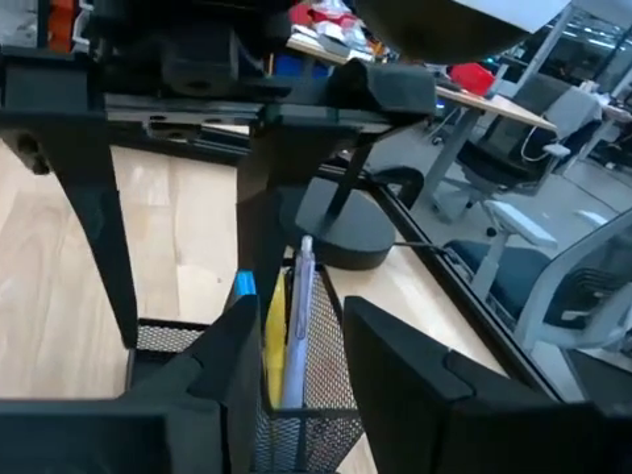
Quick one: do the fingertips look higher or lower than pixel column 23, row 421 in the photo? higher
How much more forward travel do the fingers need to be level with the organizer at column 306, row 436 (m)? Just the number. 0.04
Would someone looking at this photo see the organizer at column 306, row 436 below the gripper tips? yes
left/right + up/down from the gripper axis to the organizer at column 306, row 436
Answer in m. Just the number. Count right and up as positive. [0.01, -0.09]
